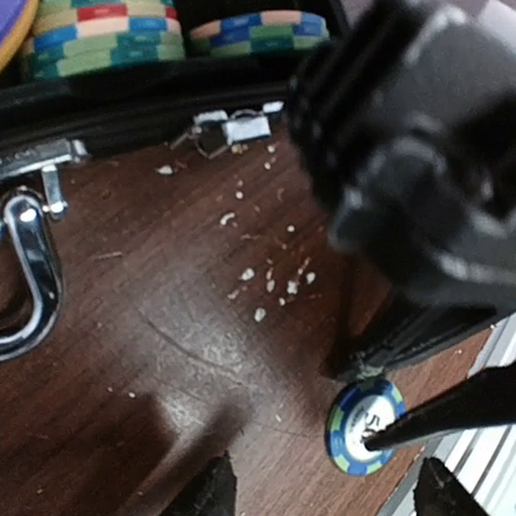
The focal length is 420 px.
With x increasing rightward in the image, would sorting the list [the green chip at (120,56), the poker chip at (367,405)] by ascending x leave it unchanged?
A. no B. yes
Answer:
B
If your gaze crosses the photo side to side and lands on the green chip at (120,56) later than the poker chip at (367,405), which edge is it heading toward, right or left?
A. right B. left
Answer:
B
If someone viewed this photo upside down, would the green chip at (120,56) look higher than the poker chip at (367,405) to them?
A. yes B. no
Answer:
B
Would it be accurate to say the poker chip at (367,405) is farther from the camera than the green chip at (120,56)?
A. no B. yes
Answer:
B
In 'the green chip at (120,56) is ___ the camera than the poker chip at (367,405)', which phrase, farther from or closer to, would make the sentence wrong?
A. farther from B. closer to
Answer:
A
